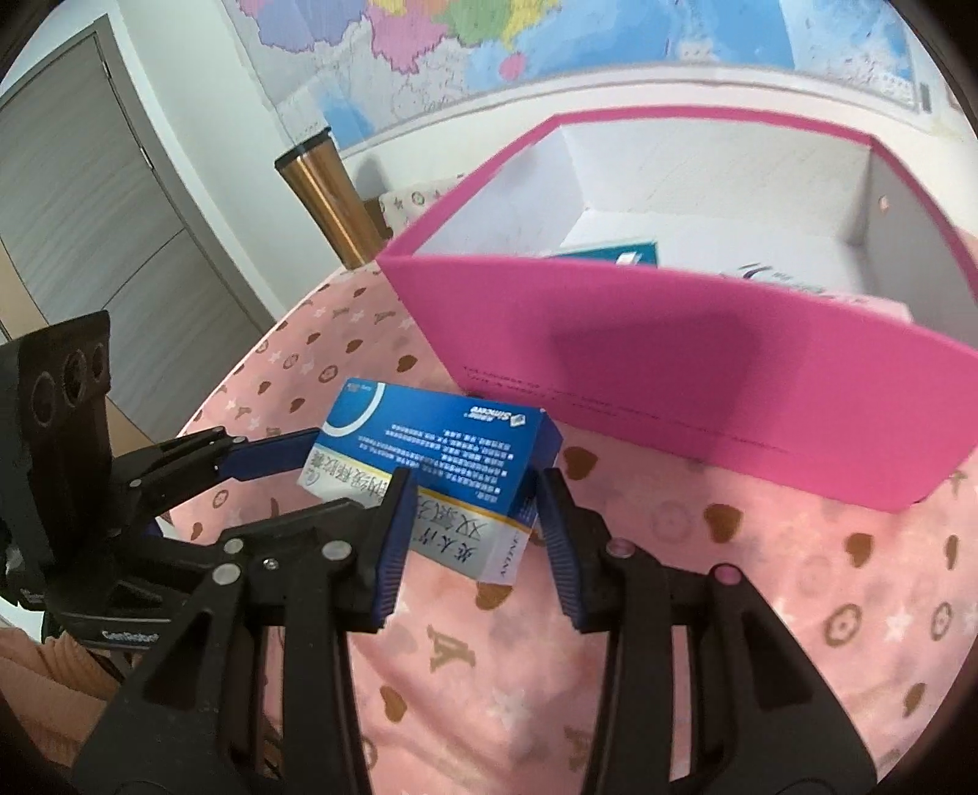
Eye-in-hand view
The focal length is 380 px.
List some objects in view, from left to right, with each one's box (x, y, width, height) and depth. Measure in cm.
1. brown tumbler: [274, 127, 111, 143]; 38.4 cm
2. teal box: [555, 242, 103, 25]; 17.1 cm

